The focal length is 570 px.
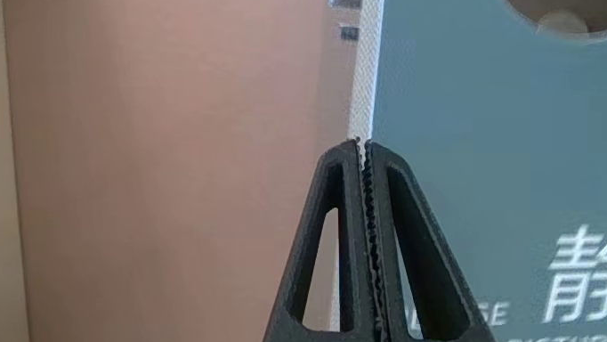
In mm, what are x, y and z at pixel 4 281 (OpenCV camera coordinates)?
(-259, 96, 491)

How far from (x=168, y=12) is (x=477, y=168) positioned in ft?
0.870

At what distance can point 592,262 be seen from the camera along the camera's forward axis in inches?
6.46

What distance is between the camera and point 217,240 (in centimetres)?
38.0

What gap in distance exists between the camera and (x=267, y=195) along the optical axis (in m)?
0.351

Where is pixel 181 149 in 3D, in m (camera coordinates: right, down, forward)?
(-0.081, -0.014, 0.379)

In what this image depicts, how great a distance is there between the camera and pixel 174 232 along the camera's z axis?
39.9 centimetres

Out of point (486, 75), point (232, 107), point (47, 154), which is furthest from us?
point (47, 154)

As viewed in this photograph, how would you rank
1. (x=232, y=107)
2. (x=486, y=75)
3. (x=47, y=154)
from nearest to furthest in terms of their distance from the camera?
(x=486, y=75)
(x=232, y=107)
(x=47, y=154)

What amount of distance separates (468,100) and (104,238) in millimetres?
361

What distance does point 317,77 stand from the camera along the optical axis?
314 mm

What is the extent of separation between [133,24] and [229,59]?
0.079 m

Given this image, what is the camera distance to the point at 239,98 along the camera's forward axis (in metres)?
0.345

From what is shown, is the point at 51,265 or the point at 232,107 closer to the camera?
the point at 232,107

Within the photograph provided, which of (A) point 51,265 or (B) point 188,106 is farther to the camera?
(A) point 51,265

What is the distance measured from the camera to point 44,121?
44.5 cm

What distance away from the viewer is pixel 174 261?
0.405m

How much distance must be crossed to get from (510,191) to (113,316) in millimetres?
383

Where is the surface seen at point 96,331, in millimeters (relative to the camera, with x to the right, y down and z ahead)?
(-172, 133, 470)

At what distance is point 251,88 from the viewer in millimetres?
339

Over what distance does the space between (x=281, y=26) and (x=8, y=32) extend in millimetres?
251

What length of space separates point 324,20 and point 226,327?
217 millimetres

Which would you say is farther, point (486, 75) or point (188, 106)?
point (188, 106)
